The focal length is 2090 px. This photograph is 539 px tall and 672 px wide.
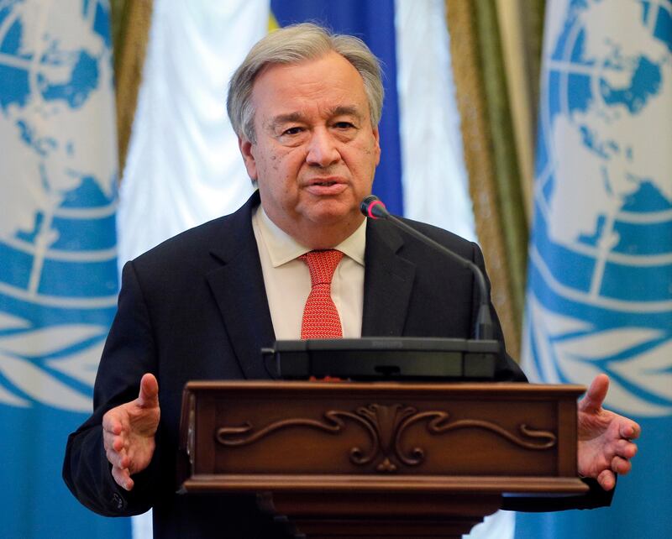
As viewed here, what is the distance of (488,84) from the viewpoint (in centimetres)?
811

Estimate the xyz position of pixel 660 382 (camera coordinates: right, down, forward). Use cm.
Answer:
(116, 40, 749)

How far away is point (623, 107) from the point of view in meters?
7.57

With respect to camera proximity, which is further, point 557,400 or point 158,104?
point 158,104

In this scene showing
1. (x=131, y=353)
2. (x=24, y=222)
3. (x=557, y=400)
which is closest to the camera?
(x=557, y=400)

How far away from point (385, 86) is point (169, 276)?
325 cm

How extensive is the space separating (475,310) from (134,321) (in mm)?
825

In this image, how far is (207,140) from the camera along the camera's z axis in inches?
324

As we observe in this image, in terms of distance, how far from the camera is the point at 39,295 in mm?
7449

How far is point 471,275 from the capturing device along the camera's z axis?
17.1 ft

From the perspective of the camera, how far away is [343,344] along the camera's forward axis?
11.1ft

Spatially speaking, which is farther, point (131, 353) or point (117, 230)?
point (117, 230)

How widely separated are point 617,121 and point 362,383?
4.41 meters

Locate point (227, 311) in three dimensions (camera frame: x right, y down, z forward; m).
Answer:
(-0.25, 0.10, 4.80)

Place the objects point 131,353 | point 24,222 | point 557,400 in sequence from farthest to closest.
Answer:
point 24,222 → point 131,353 → point 557,400

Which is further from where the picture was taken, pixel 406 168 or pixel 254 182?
pixel 406 168

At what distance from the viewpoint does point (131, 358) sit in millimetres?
4801

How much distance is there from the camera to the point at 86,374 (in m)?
7.50

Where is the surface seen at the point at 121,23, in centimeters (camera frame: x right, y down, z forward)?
(-83, -95, 805)

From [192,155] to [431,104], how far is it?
97 cm

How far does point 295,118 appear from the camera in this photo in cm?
513

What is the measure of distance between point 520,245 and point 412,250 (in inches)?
111

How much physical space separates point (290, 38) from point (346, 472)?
2.18m
